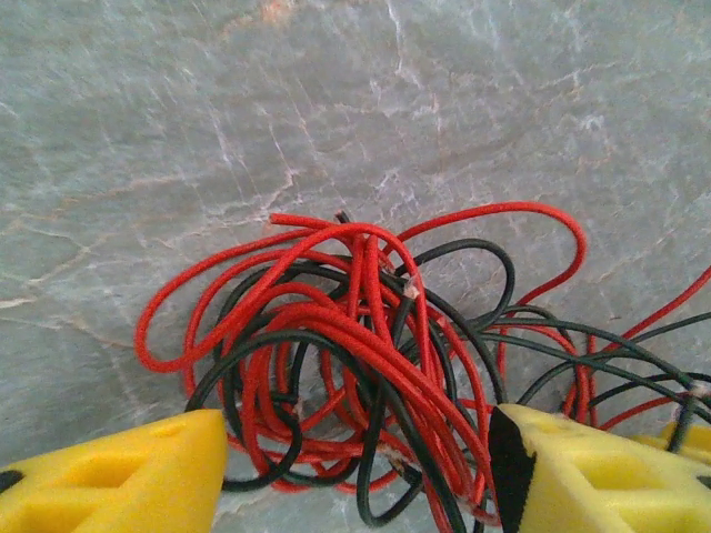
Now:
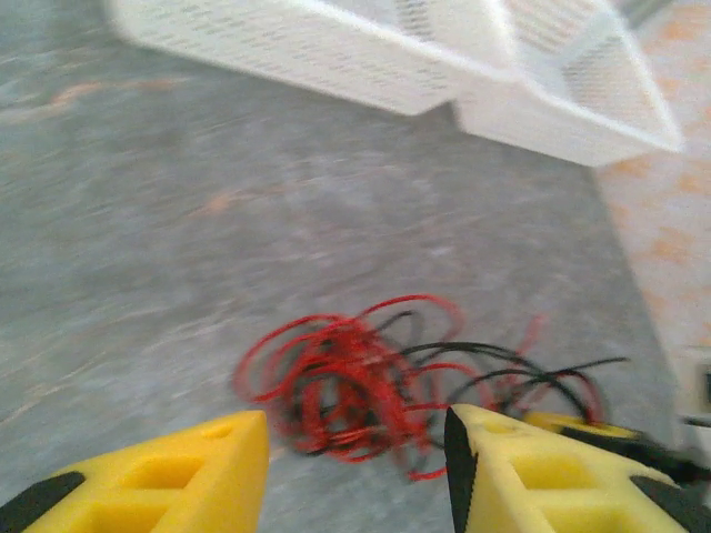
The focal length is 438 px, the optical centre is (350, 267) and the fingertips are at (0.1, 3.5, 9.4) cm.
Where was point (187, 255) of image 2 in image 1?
[229, 91]
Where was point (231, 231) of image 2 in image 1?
[297, 58]
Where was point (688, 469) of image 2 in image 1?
out of view
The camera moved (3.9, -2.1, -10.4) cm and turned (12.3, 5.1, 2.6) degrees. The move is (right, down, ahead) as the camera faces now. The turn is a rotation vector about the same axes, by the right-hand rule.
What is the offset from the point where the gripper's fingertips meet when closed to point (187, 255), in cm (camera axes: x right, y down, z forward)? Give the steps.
In image 1: (229, 91)
Lens distortion: small
Without the rotation = (229, 91) rotated by (-12.3, -5.1, -2.6) degrees = (189, 196)
Shift in y = 196 − 255 = -59 px
Pixels from centre = 196 − 267 = -71 px
Depth = (focal length × move down − pixels from centre × move ahead) / shift = (438 × (-2.1) − (-71) × (-10.4)) / (-59) = (-919.8 − 738.4) / (-59) = -1658.2 / (-59) = 28.1 cm
Right of the camera = (x − centre x) × depth / focal length = (187 − 350) × 28.1 / 438 = -10.5 cm
Down from the camera = (y − centre y) × depth / focal length = (255 − 267) × 28.1 / 438 = -0.8 cm
Offset = (right, down, depth) − fingertips = (-10.5, -0.8, 28.1) − (0.1, 3.5, 9.4) = (-10.6, -4.3, 18.7) cm
Would the fingertips close on that exact spot? no
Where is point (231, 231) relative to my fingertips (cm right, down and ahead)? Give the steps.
In image 1: (297, 58)
Lens distortion: small
Without the rotation = (297, 58) rotated by (-12.3, -5.1, -2.6) degrees = (255, 165)
Shift in y = 165 − 231 = -66 px
Pixels from centre = 165 − 267 = -102 px
Depth = (focal length × move down − pixels from centre × move ahead) / shift = (438 × (-2.1) − (-102) × (-10.4)) / (-66) = (-919.8 − 1060.8) / (-66) = -1980.6 / (-66) = 30.0 cm
Right of the camera = (x − centre x) × depth / focal length = (231 − 350) × 30.0 / 438 = -8.2 cm
Down from the camera = (y − centre y) × depth / focal length = (231 − 267) × 30.0 / 438 = -2.5 cm
Offset = (right, down, depth) − fingertips = (-8.2, -2.5, 30.0) − (0.1, 3.5, 9.4) = (-8.3, -6.0, 20.6) cm
Would the fingertips close on that exact spot? no
